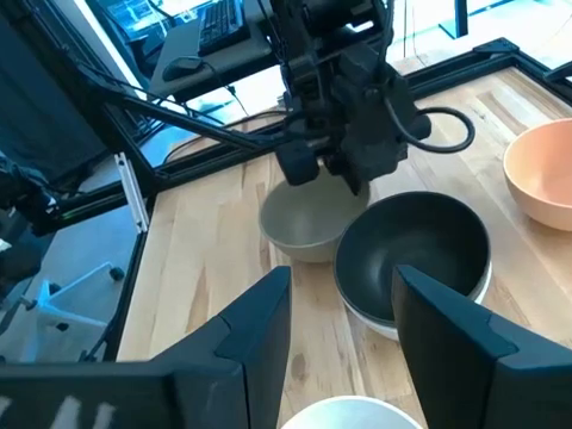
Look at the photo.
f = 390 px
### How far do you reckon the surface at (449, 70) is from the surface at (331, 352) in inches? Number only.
23.4

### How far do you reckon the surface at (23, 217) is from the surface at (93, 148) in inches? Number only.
91.5

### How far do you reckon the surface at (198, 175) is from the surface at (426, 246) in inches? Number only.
19.9

